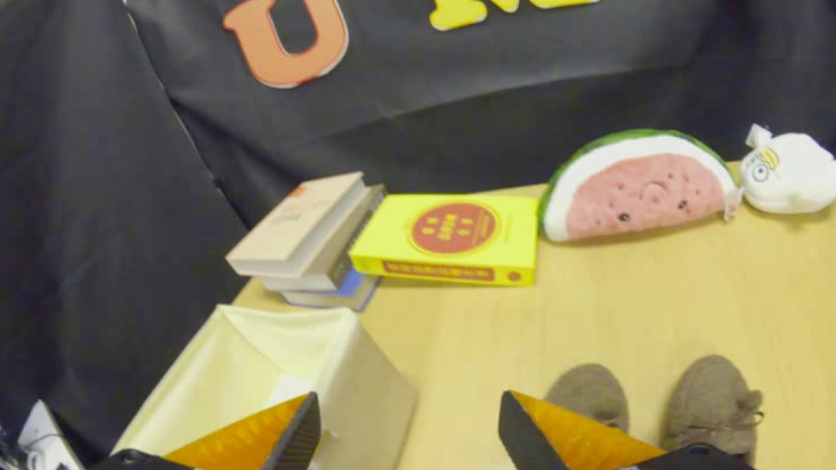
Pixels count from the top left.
Measured from the camera, the yellow book is 0.521 meters away.
The length of the yellow book is about 0.255 meters.
